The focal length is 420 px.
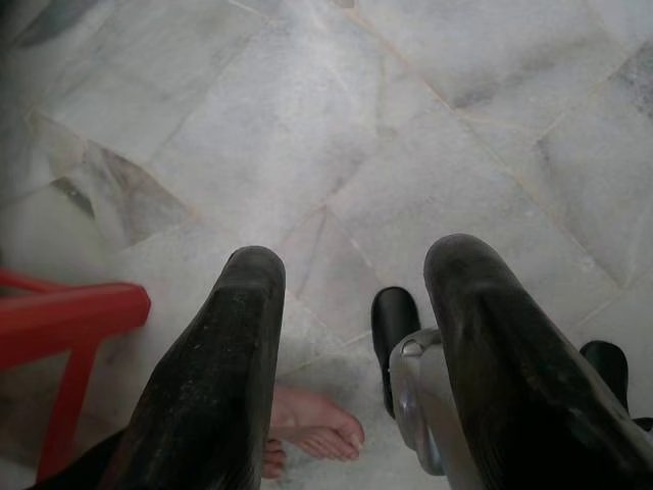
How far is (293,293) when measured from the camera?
644mm

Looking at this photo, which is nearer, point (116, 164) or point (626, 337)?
point (626, 337)

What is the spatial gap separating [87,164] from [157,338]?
31.4 cm

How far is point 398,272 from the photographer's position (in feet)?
2.066

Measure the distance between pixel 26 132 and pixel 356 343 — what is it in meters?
0.667

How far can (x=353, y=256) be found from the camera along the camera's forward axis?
0.637 meters

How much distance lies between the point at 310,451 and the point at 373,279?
253 millimetres

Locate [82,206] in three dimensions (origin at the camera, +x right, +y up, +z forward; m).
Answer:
(-0.417, 0.064, 0.690)

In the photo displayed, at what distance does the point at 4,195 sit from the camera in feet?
2.330

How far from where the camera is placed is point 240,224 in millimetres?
655

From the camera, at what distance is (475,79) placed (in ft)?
2.079

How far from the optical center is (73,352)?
558 millimetres

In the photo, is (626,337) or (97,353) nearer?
(626,337)

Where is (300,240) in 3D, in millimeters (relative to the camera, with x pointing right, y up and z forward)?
(-47, 7, 645)

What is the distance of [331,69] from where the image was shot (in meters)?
0.652

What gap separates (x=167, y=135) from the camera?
67.6 cm

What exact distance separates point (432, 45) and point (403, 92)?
86 mm

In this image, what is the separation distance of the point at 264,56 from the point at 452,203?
378mm

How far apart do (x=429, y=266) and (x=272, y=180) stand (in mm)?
572

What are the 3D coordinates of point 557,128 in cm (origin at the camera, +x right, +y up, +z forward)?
(34.2, 17.7, 62.3)
